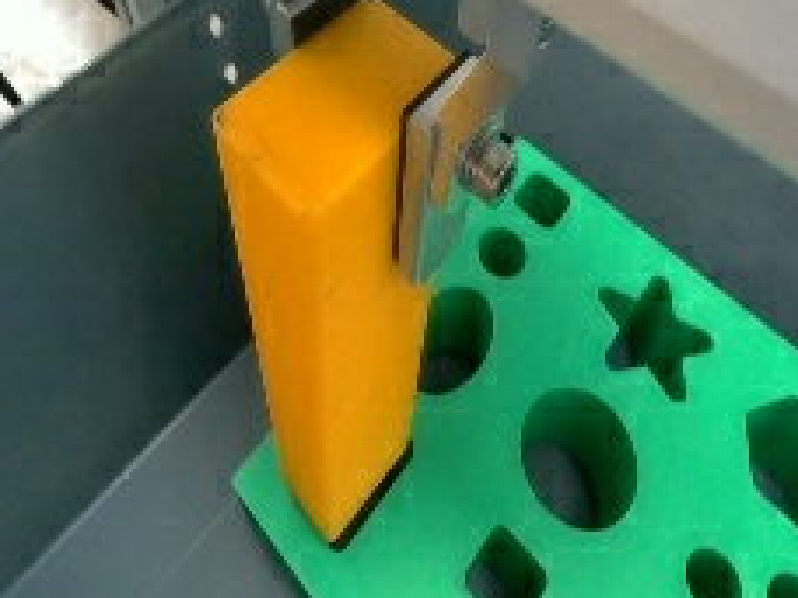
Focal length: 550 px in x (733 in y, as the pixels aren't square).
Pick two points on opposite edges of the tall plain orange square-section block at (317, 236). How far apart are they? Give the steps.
Real span ≈ 15.0 cm
Edge pixels: (293, 491), (339, 17)
Apparent span = √((339 − 293)² + (491 − 17)²) = 476 px
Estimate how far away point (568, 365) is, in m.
0.271
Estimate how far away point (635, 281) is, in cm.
29.0
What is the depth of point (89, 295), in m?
0.262
